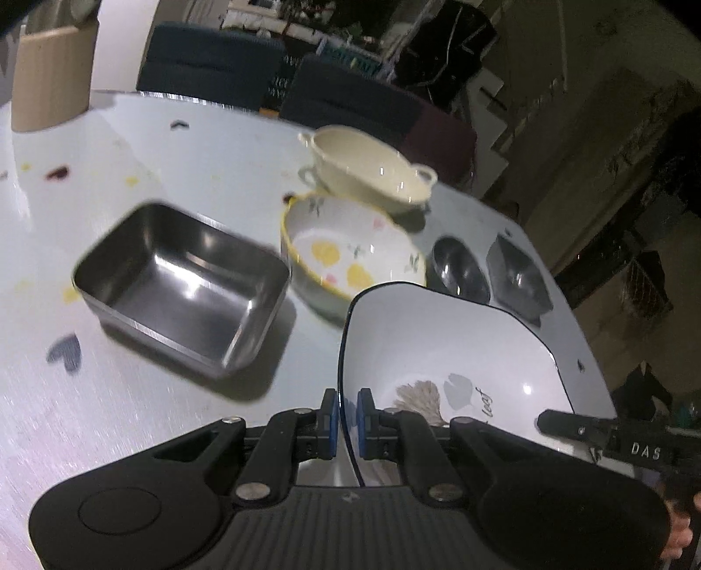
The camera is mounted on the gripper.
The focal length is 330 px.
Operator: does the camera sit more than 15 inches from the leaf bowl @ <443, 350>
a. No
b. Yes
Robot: a
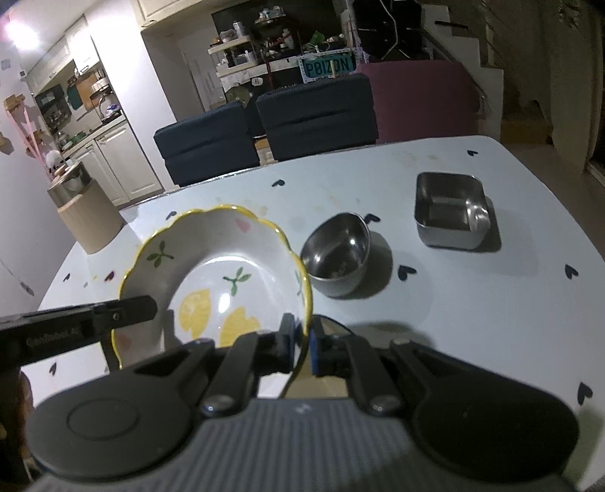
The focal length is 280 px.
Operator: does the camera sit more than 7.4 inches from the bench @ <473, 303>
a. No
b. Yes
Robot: b
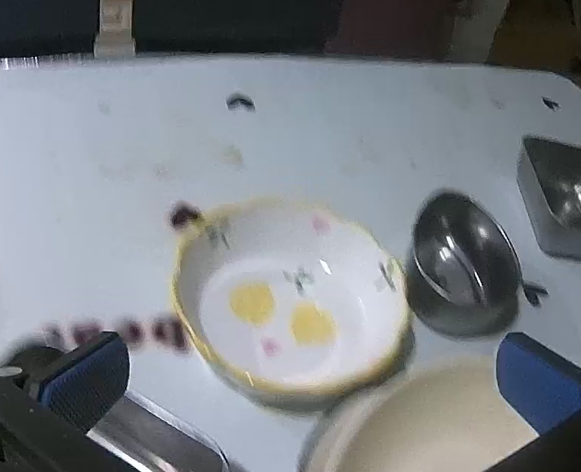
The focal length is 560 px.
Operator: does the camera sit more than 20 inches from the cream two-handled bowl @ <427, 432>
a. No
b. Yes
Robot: a
